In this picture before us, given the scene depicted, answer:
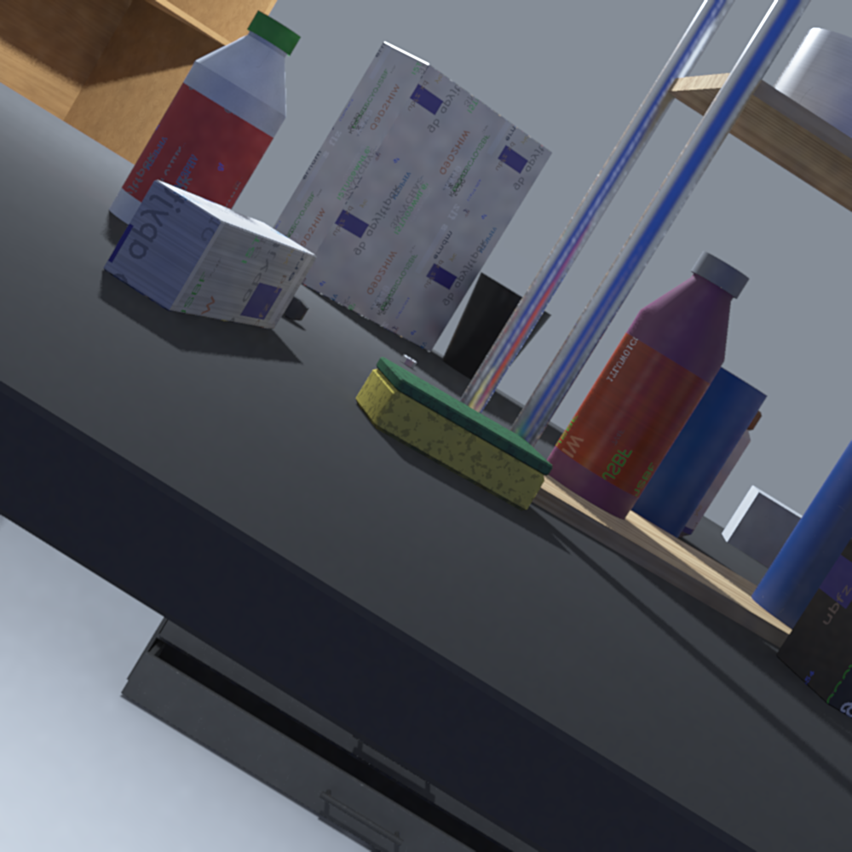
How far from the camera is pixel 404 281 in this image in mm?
1458

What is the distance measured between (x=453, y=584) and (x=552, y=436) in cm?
86.2

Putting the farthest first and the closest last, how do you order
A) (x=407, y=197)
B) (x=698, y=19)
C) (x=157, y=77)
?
(x=157, y=77), (x=407, y=197), (x=698, y=19)

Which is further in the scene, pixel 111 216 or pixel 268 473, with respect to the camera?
pixel 111 216

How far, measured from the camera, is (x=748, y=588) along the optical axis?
3.394 ft

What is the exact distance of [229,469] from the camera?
51.9 centimetres

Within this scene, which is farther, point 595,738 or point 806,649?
point 806,649

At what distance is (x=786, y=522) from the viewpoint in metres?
1.419

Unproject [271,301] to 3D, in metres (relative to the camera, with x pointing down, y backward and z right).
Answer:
(-0.065, -0.915, -0.080)

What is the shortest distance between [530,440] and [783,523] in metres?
0.593

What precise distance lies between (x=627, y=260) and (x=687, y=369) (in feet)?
0.363

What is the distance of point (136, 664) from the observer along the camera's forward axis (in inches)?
107.24

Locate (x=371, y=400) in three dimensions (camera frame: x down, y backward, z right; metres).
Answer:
(-0.012, -0.828, -0.026)

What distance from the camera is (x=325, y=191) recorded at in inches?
55.37

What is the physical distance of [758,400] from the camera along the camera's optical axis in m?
1.093

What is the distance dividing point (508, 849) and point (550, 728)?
7.716 ft

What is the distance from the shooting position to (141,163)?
41.10 inches
